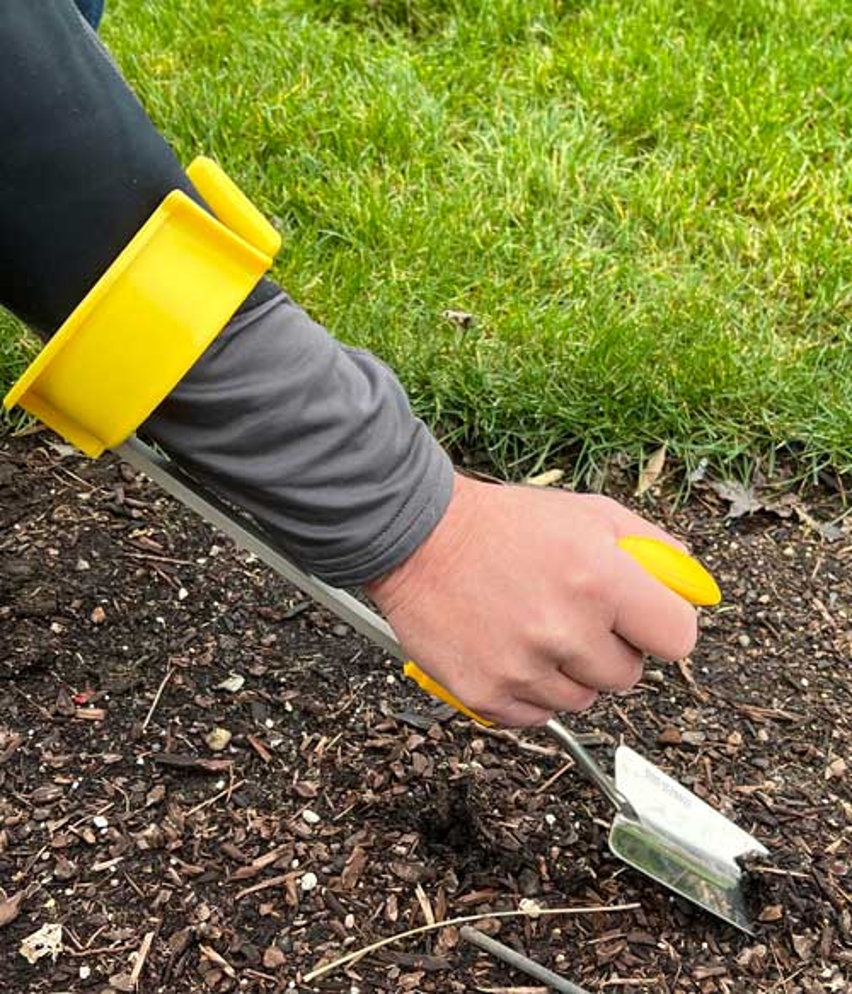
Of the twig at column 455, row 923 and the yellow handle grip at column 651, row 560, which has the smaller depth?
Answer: The yellow handle grip
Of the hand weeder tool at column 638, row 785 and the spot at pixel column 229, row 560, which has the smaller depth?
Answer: The hand weeder tool at column 638, row 785
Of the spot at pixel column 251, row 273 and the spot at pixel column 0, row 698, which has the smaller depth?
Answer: The spot at pixel column 251, row 273
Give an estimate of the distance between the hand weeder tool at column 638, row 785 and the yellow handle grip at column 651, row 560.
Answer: Approx. 7.5 inches
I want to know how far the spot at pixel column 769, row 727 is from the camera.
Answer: Approx. 34.9 inches
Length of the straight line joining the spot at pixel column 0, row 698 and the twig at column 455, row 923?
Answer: Approx. 9.0 inches
